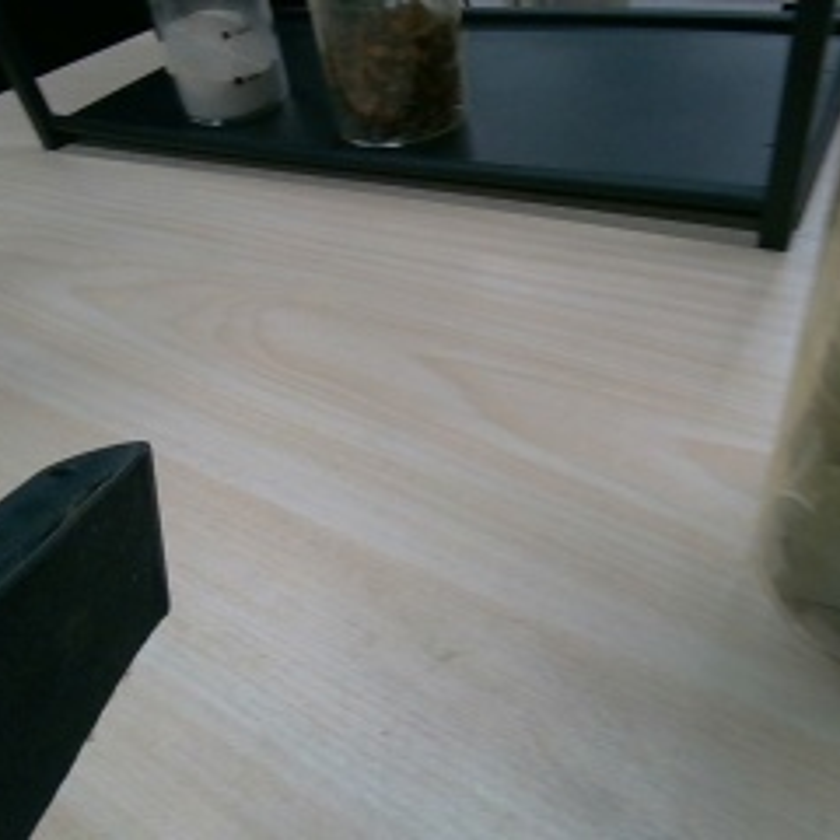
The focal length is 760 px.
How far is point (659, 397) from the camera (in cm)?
21.5
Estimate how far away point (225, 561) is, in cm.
19.2
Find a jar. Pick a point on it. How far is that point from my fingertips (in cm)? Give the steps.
Where the fingertips would meet: at (496, 464), depth ≈ 11.2 cm
Jar: at (390, 40), depth ≈ 31.7 cm
Ahead = object depth - fingertip depth = 31.7 - 11.2 = 20.5 cm
Right of the fingertips ≈ -2.8 cm
Down from the fingertips ≈ -16.5 cm
Straight-line distance = sqrt(ahead^2 + right^2 + down^2) = sqrt(20.5^2 + (-2.8)^2 + (-16.5)^2) = 26.5 cm
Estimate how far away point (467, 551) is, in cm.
18.4
